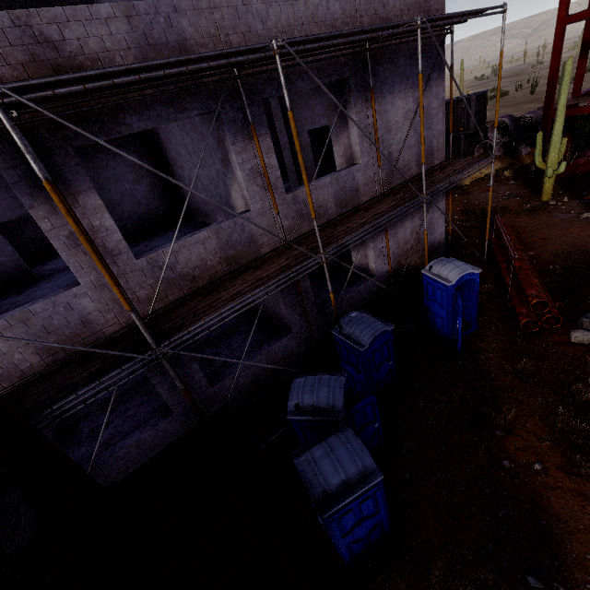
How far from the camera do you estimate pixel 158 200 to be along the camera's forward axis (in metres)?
13.2

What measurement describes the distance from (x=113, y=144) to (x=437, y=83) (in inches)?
482

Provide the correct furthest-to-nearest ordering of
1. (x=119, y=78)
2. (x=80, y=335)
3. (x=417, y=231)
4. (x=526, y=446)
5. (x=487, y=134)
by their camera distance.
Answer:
1. (x=487, y=134)
2. (x=417, y=231)
3. (x=526, y=446)
4. (x=80, y=335)
5. (x=119, y=78)

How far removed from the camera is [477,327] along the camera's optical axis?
9.56 meters

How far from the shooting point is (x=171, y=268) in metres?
6.66

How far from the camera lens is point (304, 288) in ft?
30.0

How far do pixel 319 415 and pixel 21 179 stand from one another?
21.8 ft

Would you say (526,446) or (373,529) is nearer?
(373,529)

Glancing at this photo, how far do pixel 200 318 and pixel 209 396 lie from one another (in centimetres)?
341

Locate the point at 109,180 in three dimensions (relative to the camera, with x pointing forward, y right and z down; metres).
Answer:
(12.01, -7.56, -4.67)

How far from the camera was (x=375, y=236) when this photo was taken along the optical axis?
410 inches

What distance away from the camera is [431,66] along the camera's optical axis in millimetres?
9648

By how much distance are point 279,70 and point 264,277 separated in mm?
3841

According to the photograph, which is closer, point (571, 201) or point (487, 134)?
point (571, 201)

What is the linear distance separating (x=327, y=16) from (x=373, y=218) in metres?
4.91

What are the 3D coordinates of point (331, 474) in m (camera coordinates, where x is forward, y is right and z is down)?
(4.61, 0.57, 2.80)

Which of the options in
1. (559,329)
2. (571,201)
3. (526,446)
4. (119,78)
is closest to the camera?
(119,78)

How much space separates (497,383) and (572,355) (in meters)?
2.22

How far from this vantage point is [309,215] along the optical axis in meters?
8.47

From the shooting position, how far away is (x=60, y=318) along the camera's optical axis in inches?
225

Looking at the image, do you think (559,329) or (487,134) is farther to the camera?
(487,134)

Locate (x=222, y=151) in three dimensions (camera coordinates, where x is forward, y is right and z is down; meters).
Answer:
(8.00, -1.96, -3.89)

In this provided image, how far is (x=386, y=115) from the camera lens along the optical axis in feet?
29.9
